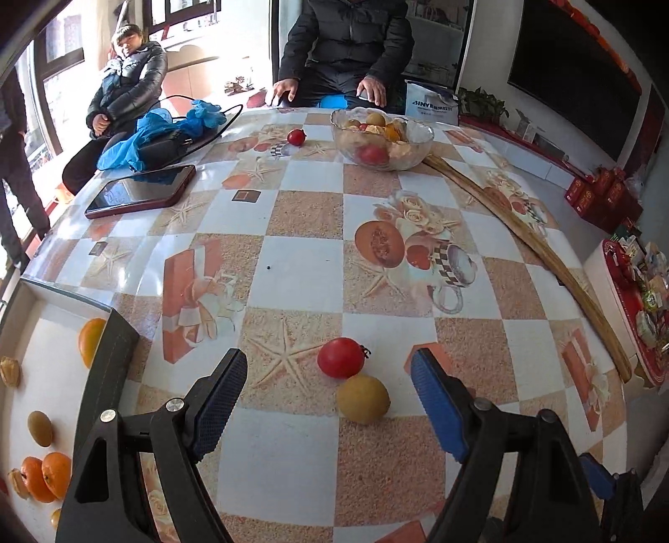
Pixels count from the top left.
**Question:** Could you tell me the width of the red tomato?
a) 4.1 cm b) 2.4 cm
**Answer:** b)

**Question:** What's the distance from my viewpoint to the yellow round fruit?
a) 11.3 cm b) 5.5 cm
**Answer:** a)

